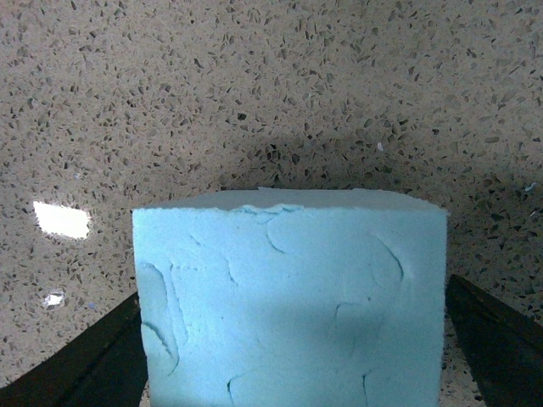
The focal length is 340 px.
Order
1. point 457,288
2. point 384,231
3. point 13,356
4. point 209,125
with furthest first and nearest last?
point 13,356, point 209,125, point 457,288, point 384,231

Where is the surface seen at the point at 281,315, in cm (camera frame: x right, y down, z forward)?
(0.2, 2.1, 6.6)

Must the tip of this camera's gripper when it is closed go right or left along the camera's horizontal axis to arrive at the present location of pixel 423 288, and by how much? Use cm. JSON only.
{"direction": "right", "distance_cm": 2.0}

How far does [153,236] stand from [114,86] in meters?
0.09

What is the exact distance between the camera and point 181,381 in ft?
0.24

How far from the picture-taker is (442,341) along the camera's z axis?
0.06m

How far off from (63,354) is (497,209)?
12.5 cm

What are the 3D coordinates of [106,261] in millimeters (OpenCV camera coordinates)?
(-68, 22, 137)

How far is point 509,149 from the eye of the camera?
0.347ft

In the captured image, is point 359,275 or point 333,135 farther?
point 333,135

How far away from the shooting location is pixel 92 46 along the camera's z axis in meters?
0.13

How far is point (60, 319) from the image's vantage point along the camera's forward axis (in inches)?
5.69

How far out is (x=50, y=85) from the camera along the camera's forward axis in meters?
0.13

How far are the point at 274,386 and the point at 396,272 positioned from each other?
33 mm

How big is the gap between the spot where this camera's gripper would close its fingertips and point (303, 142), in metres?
0.05

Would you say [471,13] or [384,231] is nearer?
[384,231]

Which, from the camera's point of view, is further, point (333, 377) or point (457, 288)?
point (457, 288)

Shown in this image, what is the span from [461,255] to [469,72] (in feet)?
0.19

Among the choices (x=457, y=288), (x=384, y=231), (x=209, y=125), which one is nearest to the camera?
(x=384, y=231)

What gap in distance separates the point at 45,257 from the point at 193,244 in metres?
0.11

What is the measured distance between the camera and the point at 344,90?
113mm

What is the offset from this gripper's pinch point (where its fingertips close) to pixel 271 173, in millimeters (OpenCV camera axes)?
(-8, -35, 20)

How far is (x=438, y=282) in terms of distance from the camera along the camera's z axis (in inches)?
2.39

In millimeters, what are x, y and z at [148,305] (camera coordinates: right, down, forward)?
(-26, 21, 72)

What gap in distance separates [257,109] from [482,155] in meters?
0.07

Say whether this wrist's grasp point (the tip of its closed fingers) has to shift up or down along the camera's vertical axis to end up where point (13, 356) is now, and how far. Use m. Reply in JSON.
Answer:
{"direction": "down", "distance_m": 0.045}

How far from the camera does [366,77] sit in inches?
4.37
